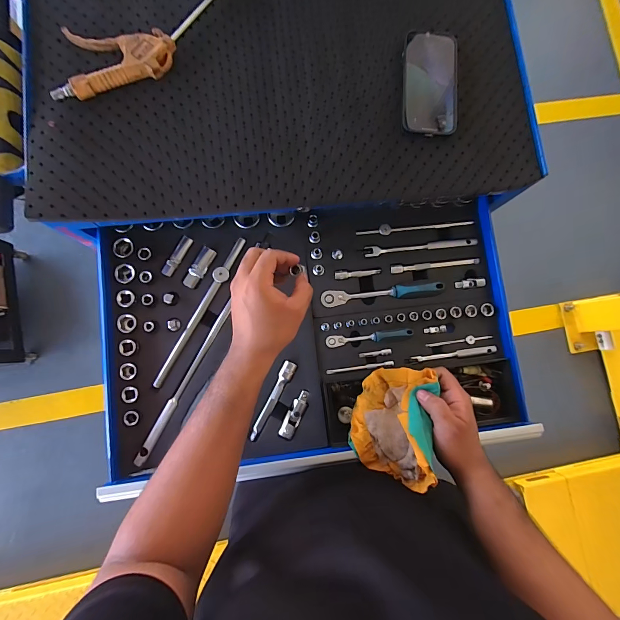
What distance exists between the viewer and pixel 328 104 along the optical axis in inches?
18.12

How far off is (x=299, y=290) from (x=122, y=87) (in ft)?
1.192

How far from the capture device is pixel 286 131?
0.453m

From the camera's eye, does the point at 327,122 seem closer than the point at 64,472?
Yes

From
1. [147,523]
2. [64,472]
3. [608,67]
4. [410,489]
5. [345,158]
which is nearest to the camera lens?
[147,523]

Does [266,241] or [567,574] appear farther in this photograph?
[266,241]

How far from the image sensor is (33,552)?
4.430 feet

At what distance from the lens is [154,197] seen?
0.427 meters

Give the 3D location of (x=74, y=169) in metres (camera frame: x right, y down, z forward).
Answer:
(-0.296, -0.177, 0.416)

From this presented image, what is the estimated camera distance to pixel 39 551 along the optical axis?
4.474ft

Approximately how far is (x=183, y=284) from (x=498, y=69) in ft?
1.835

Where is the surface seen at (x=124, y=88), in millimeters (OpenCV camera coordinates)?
(-247, -295, 442)

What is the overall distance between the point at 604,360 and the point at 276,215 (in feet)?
5.536

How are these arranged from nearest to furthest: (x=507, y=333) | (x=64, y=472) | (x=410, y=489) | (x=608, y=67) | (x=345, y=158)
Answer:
(x=410, y=489) → (x=345, y=158) → (x=507, y=333) → (x=64, y=472) → (x=608, y=67)

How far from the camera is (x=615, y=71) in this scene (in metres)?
1.831

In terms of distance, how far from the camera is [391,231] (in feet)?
1.721

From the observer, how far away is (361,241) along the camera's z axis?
520 millimetres

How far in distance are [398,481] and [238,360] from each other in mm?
250

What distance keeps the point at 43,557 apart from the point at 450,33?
212.1 cm

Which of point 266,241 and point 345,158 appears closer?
point 345,158

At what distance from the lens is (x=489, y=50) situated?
0.487 meters

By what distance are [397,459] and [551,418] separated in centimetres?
166.1

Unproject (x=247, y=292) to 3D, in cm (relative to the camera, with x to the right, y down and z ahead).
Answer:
(-6.9, -1.9, 36.3)
